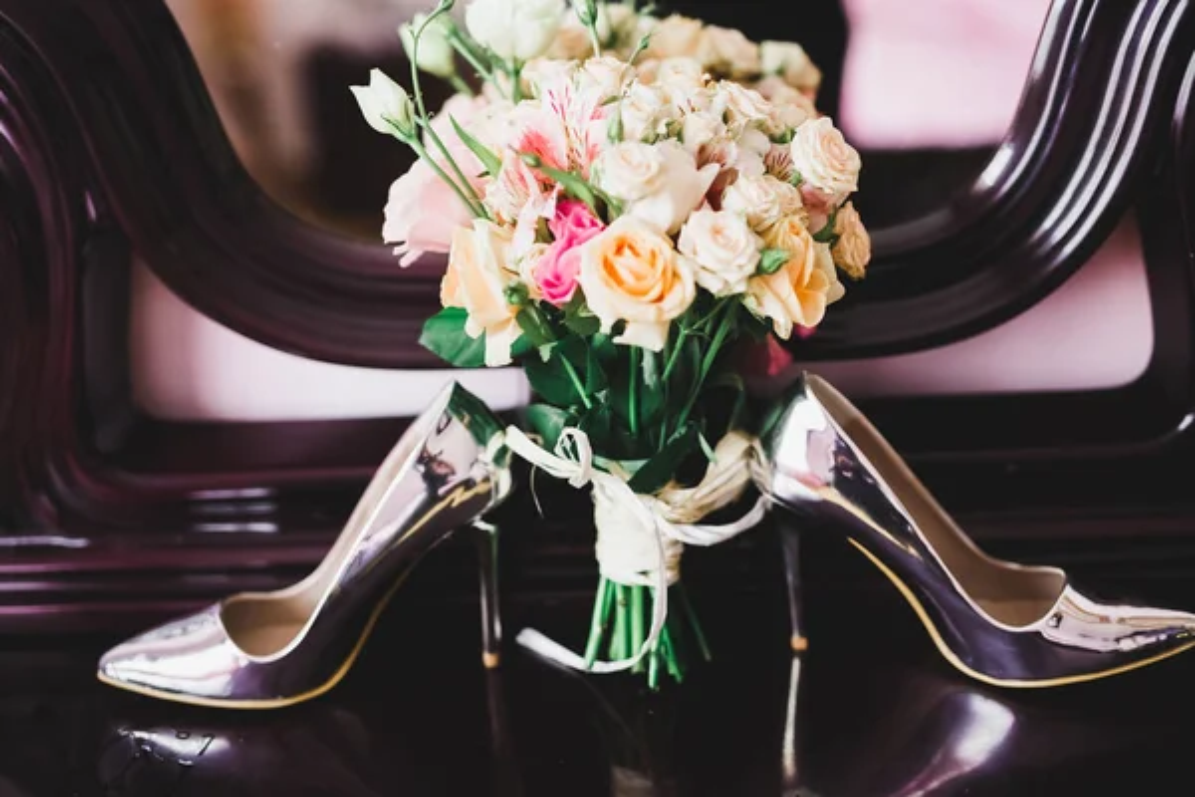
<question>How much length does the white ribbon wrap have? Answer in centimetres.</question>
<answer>15.2 cm</answer>
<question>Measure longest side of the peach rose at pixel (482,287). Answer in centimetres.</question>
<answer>6.5 cm</answer>
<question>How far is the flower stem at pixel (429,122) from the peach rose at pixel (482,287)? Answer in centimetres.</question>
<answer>9.7 cm</answer>
